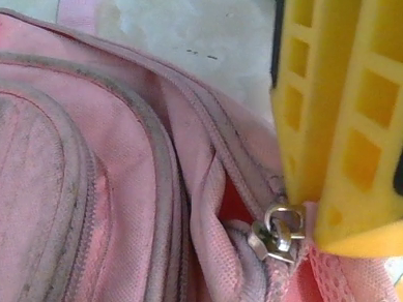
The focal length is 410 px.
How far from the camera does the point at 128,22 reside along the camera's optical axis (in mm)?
287

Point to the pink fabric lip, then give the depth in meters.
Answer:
(244, 292), 0.078 meters

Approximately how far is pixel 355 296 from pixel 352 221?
0.092ft

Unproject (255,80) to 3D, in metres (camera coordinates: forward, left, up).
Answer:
(0.253, -0.033, 0.043)

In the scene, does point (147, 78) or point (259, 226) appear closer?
point (259, 226)

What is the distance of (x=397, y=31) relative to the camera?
0.207 ft

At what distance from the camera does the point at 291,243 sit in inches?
3.39

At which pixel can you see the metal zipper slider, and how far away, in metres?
(277,232), 0.086 metres

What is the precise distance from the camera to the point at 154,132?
0.435ft

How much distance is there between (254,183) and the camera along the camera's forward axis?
0.337 feet

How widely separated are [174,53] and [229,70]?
0.038 m

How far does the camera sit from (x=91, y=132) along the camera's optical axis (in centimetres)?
14.1

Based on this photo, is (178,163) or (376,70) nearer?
(376,70)

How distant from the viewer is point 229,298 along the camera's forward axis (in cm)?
7.8

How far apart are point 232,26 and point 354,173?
222mm

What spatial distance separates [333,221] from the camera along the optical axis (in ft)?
0.259

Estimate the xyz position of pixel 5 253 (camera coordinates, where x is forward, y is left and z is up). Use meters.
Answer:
(0.108, 0.050, -0.027)

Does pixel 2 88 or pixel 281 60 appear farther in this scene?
pixel 2 88

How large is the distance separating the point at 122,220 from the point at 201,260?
3.5 cm
